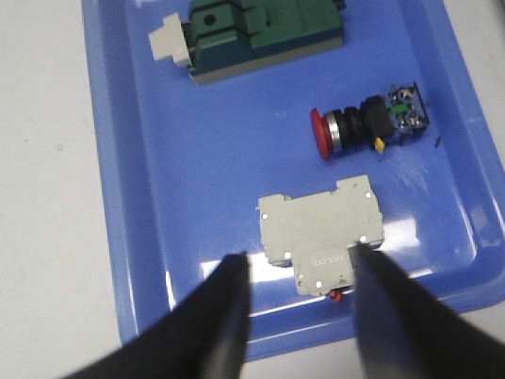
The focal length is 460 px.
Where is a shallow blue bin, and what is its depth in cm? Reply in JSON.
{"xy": [191, 153], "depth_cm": 35.9}
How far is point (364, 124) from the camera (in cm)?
31.9
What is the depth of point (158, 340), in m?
0.08
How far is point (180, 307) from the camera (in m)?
0.09
